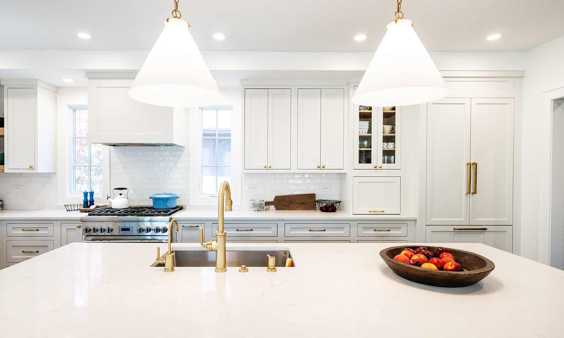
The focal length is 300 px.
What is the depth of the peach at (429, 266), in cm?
128.0
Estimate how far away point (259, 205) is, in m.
3.619
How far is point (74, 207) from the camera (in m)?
3.598
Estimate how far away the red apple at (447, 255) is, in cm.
140.4
